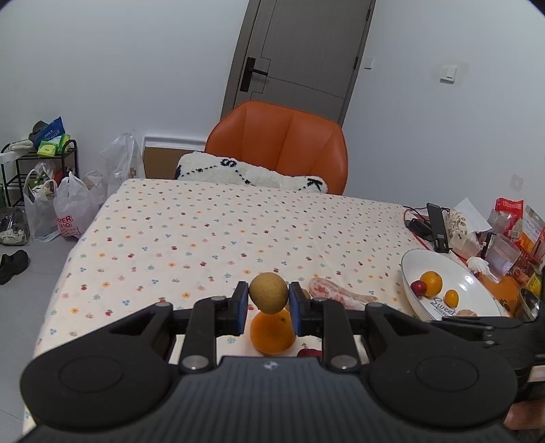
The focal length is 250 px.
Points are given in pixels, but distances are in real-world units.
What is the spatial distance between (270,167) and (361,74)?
1306mm

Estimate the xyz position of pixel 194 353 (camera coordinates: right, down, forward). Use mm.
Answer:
(-22, 36, 64)

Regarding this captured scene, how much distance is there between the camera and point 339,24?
1.33 metres

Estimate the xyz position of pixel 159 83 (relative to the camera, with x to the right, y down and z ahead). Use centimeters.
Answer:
(-70.7, -91.6, 130.8)

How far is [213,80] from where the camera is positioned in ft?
4.61

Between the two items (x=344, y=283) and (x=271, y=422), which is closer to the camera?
(x=271, y=422)

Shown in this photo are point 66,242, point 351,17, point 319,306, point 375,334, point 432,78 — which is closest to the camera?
point 375,334

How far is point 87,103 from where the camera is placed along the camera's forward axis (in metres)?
1.20

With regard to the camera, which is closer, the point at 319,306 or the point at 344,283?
the point at 319,306

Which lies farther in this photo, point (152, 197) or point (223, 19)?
point (223, 19)

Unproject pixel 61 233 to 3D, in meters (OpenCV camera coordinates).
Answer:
(-1.223, 0.032, 1.113)

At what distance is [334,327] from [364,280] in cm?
28.0

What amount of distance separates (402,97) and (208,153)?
1173 millimetres

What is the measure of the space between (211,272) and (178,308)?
0.07 meters

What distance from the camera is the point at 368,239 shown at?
0.44 metres

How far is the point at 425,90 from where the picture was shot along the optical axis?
3.362 ft

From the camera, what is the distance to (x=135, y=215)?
0.34 meters

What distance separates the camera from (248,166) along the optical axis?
786 mm

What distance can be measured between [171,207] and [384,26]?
1.87 meters

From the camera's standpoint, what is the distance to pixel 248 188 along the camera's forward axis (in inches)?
20.32

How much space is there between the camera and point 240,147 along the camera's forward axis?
0.84 meters

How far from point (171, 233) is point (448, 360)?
1.090 feet

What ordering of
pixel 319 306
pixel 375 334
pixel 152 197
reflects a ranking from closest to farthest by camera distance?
pixel 375 334 < pixel 319 306 < pixel 152 197
